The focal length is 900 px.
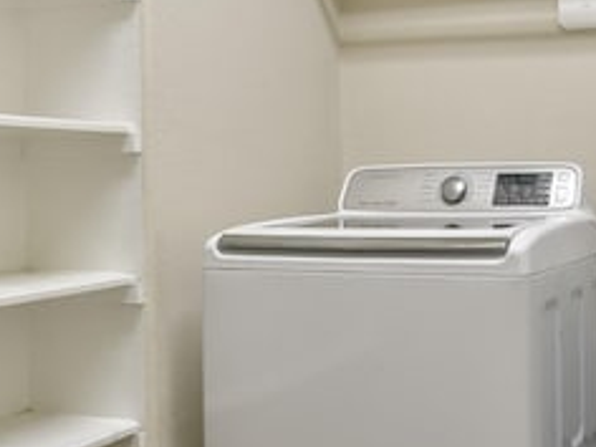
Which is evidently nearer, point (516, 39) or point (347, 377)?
point (347, 377)

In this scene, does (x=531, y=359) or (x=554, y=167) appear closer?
(x=531, y=359)

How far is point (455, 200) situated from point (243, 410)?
0.69 metres

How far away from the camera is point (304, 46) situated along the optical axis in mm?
2392

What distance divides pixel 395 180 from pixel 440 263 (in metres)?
0.64

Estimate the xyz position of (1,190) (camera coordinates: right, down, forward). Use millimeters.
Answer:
(-584, -68, 1932)

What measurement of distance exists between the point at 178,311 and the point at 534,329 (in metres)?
0.76

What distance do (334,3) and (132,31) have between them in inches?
34.7

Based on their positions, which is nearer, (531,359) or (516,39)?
(531,359)

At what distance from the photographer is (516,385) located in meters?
1.50

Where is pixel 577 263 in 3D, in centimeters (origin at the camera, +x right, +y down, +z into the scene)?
(56, 8, 176)

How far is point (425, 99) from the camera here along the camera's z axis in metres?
2.49

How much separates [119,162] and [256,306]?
0.40m

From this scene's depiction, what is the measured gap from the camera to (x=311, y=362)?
169 cm

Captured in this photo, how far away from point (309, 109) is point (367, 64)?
269mm

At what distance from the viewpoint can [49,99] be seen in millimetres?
1943

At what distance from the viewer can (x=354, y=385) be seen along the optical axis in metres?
1.64

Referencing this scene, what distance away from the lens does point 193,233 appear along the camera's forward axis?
6.40 feet

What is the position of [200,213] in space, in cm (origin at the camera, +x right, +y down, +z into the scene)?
(-20, -2, 197)

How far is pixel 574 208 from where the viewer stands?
6.42 feet

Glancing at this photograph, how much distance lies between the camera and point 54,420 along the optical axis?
193 cm

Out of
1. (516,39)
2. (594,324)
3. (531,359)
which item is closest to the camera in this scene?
(531,359)

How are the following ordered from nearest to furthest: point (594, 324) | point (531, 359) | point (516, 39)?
point (531, 359) < point (594, 324) < point (516, 39)
